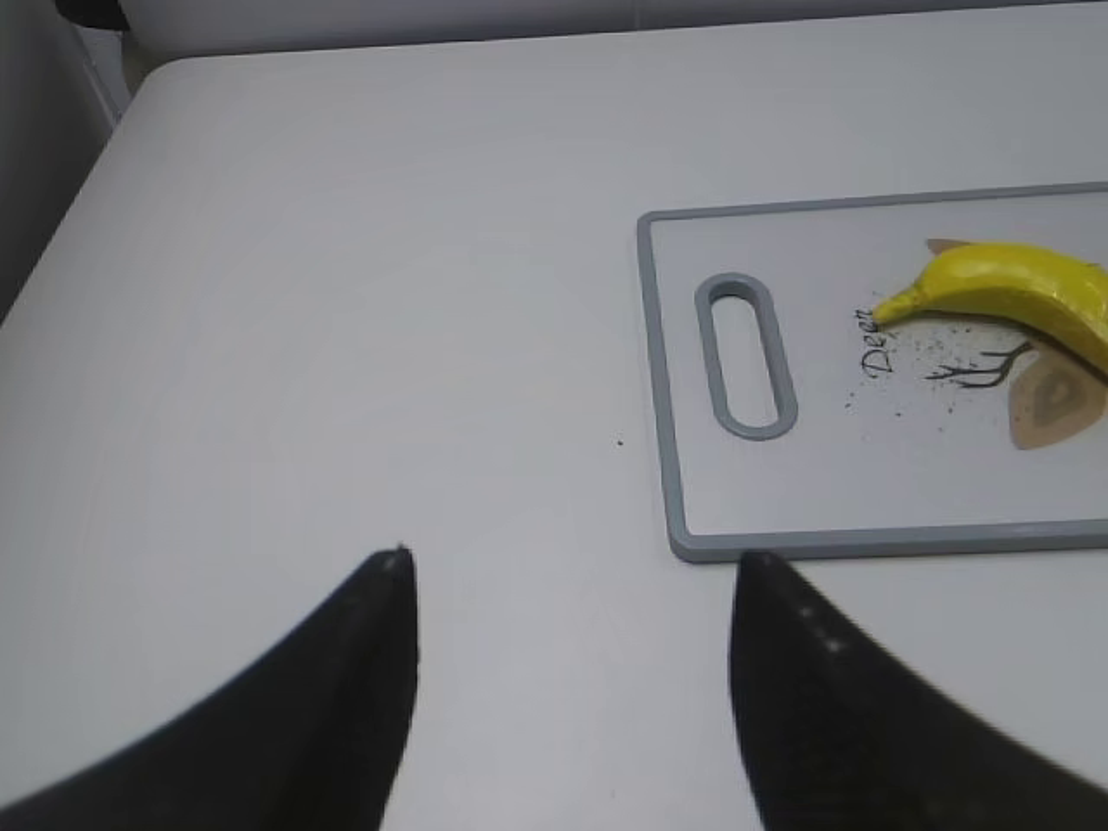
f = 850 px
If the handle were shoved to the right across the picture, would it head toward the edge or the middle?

The edge

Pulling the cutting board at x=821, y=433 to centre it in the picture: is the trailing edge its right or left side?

Right

